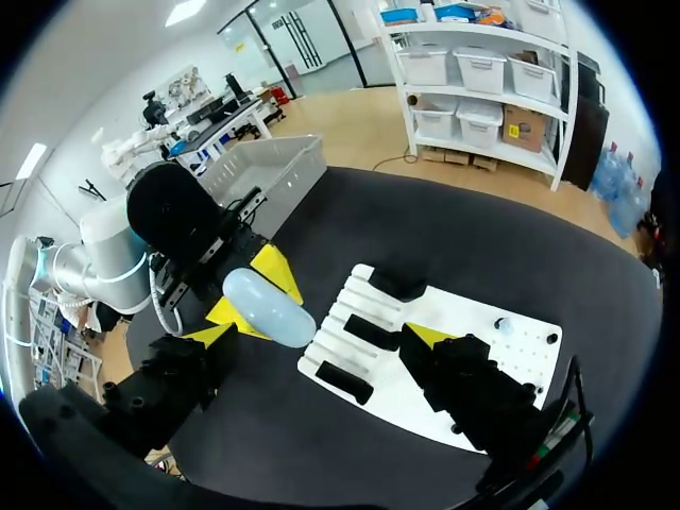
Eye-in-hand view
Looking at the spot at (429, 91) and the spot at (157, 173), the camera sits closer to the spot at (157, 173).
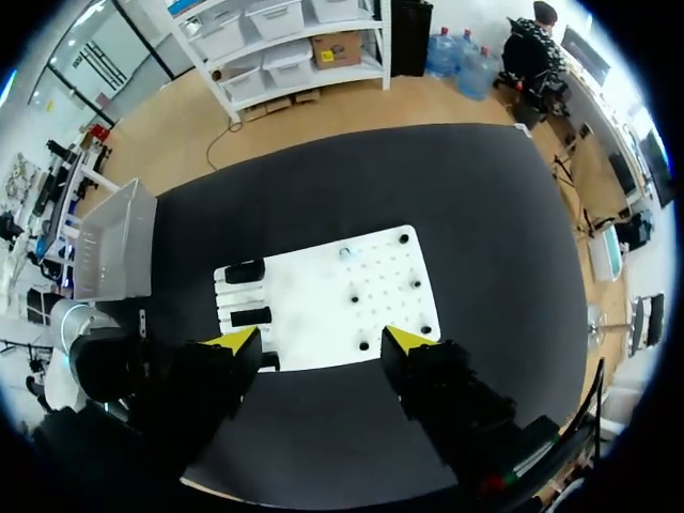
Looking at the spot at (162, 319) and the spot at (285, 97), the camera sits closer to the spot at (162, 319).
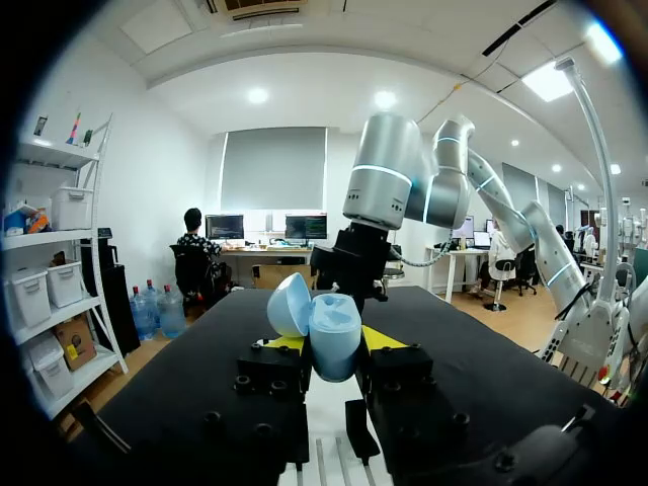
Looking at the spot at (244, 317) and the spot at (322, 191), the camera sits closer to the spot at (244, 317).
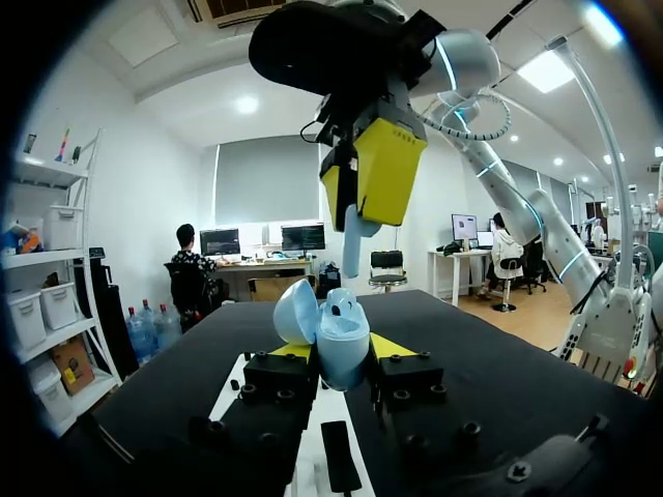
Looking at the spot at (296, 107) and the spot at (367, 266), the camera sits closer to the spot at (296, 107).
